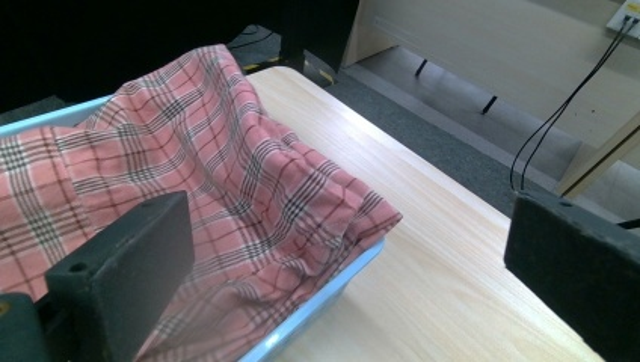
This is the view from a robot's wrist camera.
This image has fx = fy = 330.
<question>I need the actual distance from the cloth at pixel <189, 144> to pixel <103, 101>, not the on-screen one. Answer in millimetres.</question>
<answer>76 mm</answer>
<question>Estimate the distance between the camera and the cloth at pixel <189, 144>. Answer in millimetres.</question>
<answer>215 mm</answer>
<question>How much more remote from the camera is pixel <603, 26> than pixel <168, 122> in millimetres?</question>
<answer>757 mm</answer>
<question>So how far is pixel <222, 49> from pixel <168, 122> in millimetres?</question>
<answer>68 mm</answer>
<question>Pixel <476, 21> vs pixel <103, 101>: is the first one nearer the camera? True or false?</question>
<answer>false</answer>
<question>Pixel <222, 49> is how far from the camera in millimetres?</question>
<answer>242 mm</answer>
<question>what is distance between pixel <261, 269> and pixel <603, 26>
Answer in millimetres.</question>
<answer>1312 mm</answer>
